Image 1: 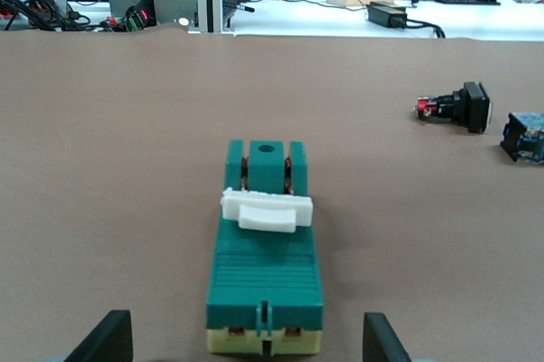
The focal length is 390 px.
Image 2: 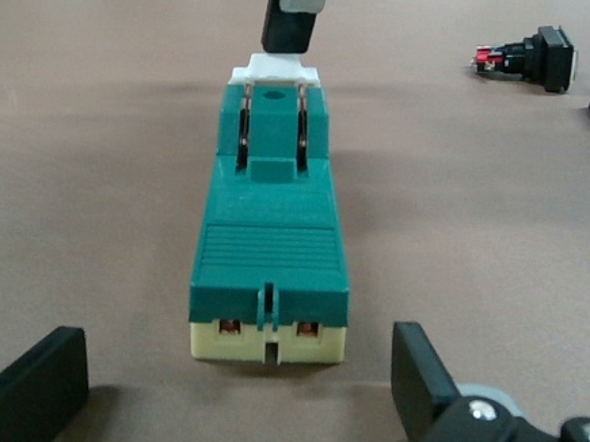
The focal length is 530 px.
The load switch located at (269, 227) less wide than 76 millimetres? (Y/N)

Y

